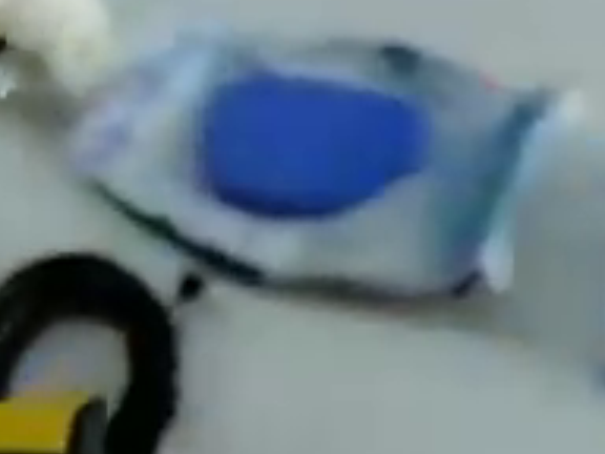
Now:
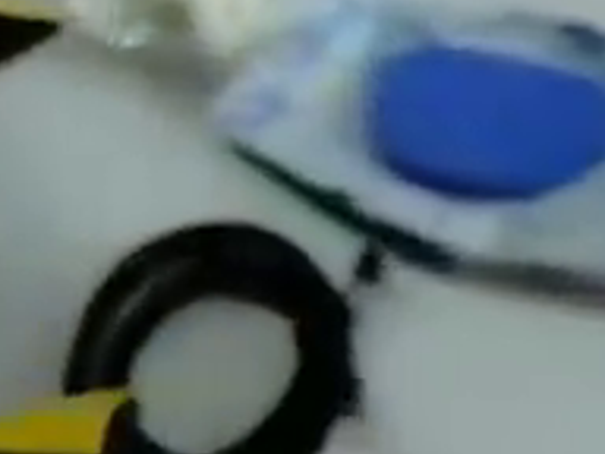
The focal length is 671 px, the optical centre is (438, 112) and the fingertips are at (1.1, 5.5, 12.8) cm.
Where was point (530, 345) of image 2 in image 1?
[331, 351]
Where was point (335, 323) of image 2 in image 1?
[163, 338]
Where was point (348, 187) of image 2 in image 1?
[171, 214]
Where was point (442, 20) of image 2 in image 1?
[271, 49]
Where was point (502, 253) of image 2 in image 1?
[301, 269]
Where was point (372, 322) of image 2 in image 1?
[193, 337]
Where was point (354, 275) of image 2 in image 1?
[178, 294]
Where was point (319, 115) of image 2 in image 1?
[155, 147]
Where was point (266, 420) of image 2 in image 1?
[108, 430]
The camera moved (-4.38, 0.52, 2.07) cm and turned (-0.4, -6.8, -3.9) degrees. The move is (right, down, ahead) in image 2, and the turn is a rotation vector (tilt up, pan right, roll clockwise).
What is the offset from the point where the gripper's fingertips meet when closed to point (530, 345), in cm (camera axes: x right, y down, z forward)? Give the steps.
In image 1: (331, 351)
Lens distortion: too large to triangulate
Depth by eye ≈ 19.7 cm
Right of the camera ≈ 2.8 cm
Down from the camera ≈ 7.2 cm
Offset = (right, down, depth) - fingertips = (2.8, 7.2, 19.7) - (1.1, 5.5, 12.8) = (1.7, 1.7, 6.9) cm
Between the fingers? no
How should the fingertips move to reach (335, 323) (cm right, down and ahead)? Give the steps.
In image 1: (163, 338)
Lens distortion: too large to triangulate
Depth by eye ≈ 19.6 cm
Right of the camera ≈ -3.2 cm
Down from the camera ≈ 6.4 cm
Offset = (right, down, depth) - fingertips = (-3.2, 6.4, 19.6) - (1.1, 5.5, 12.8) = (-4.3, 0.9, 6.8) cm
Between the fingers? no
